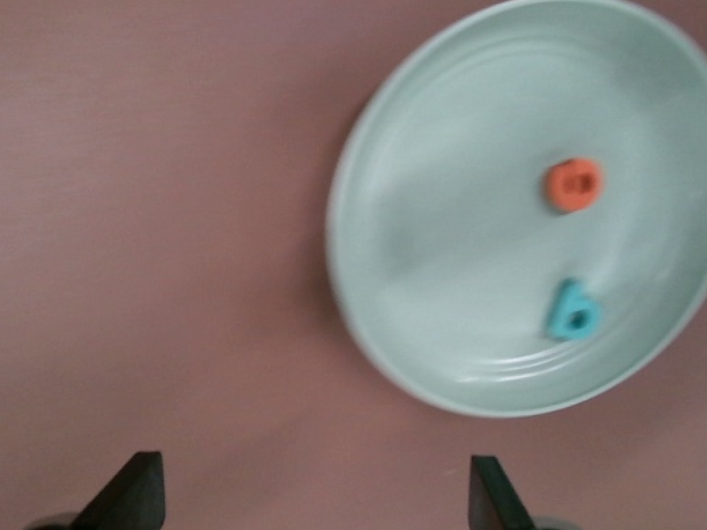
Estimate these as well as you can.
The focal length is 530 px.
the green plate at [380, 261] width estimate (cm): 19.7
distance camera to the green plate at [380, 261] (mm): 252
